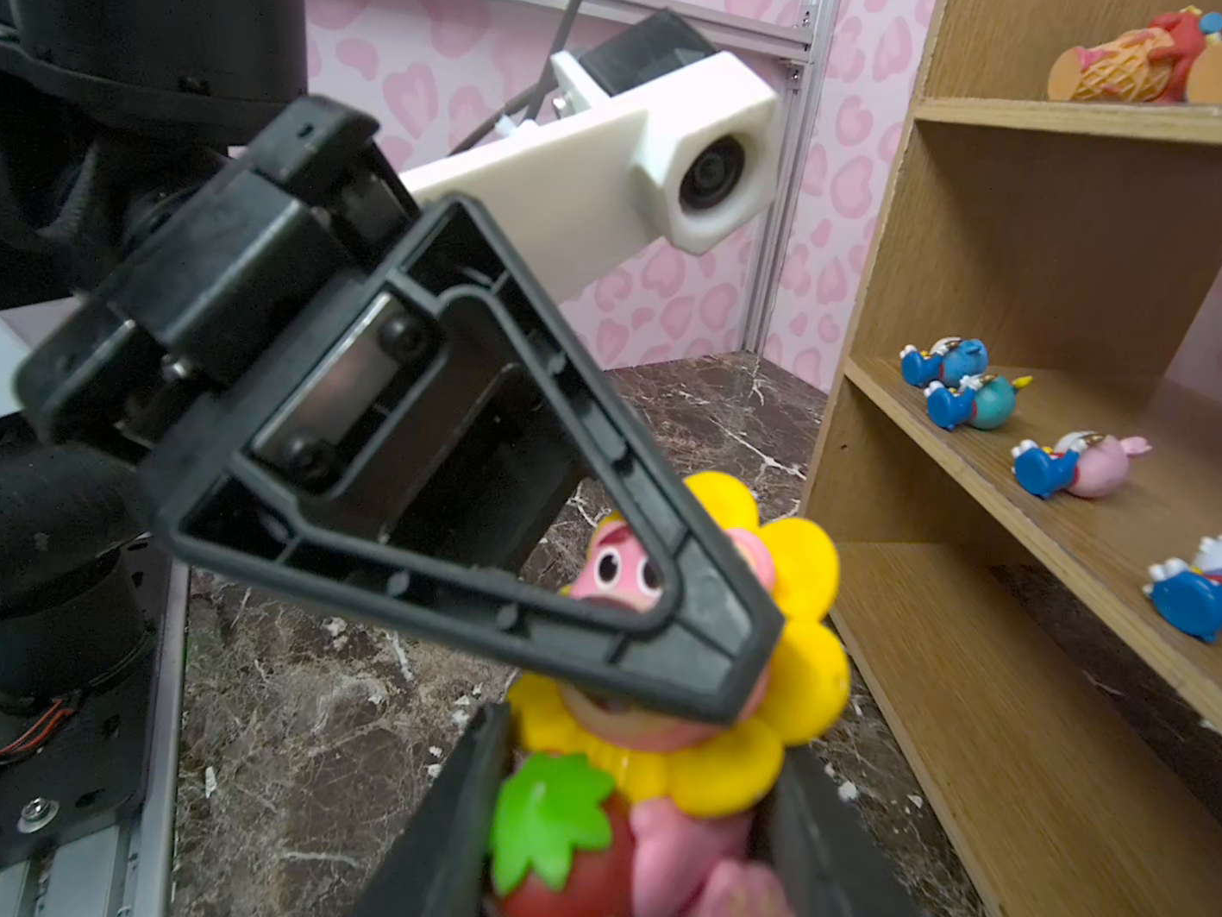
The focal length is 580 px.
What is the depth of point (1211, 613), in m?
0.19
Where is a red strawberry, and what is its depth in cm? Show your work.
Pixel: (566, 865)
Endpoints: (491, 839), (633, 839)
Size in pixels = 633 - 491 = 142 px
True size: about 1.7 cm
Depth = focal length * true size / size in pixels = 580 * 1.7 / 142 = 6.9 cm
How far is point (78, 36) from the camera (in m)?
0.10
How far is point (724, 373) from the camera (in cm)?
81.1
